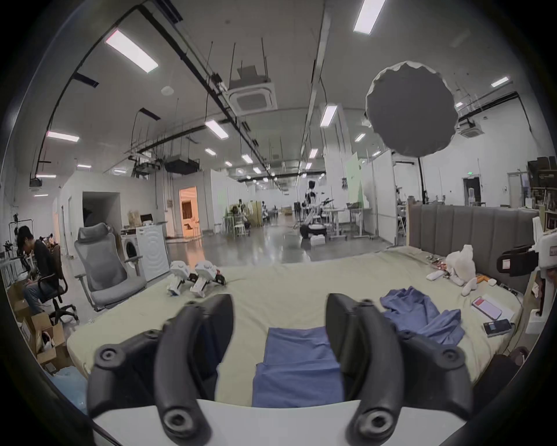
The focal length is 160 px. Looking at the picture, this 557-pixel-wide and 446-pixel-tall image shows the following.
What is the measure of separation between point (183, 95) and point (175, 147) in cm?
278.6

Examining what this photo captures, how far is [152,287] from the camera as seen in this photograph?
0.830 metres

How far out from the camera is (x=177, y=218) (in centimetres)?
689.0

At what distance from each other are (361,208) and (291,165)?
5210 millimetres

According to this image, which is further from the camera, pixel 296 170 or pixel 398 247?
pixel 296 170

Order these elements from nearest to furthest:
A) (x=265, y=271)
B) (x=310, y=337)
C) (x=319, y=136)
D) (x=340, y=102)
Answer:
(x=310, y=337) < (x=265, y=271) < (x=340, y=102) < (x=319, y=136)

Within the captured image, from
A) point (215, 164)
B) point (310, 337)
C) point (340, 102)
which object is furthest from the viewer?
point (215, 164)

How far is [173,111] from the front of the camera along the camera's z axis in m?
4.582

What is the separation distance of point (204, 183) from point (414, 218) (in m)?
7.571

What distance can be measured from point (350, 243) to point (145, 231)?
385.9 cm

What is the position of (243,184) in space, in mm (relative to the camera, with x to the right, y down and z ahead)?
(-1731, -1899, 7717)

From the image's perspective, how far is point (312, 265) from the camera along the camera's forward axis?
1.119 m

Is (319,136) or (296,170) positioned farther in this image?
(296,170)

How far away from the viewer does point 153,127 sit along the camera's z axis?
5.024 metres

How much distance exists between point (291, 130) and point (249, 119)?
2148 mm

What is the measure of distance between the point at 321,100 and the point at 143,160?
7979 millimetres

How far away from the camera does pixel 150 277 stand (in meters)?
1.938

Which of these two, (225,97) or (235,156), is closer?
(225,97)

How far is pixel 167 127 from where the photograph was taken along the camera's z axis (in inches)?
212.04

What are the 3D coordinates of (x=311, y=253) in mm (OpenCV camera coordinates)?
(616, 574, 3050)

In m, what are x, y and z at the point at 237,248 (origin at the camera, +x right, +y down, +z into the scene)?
(-1.077, 0.642, 4.153)

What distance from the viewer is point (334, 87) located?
171.54 inches

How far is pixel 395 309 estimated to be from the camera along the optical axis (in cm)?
46.0
